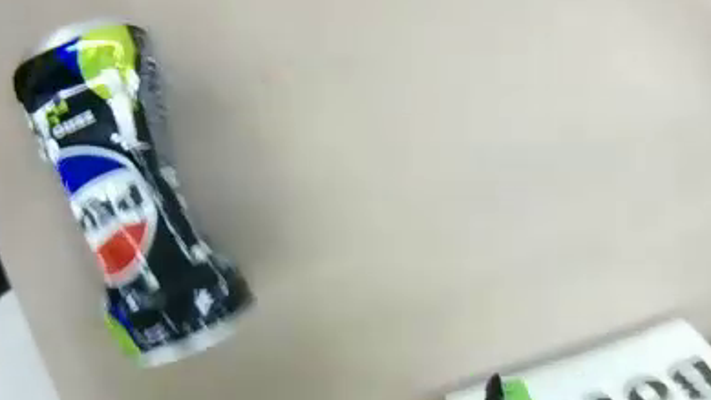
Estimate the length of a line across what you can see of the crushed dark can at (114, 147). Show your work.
Physical size: about 11.3 cm
Opposite edges: (67, 31), (197, 352)
Size in the image = sqrt((197 - 67)^2 + (352 - 31)^2) = 346 px
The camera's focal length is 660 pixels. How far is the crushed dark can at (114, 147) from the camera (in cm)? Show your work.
Distance = focal length * physical size / size in the image = 660 * 11.3 / 346 = 21.6 cm
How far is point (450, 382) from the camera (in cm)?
25.8
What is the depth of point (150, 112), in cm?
22.0
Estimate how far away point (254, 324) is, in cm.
26.1
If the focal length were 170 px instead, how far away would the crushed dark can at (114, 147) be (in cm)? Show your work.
Distance = focal length * physical size / size in the image = 170 * 11.3 / 346 = 5.6 cm
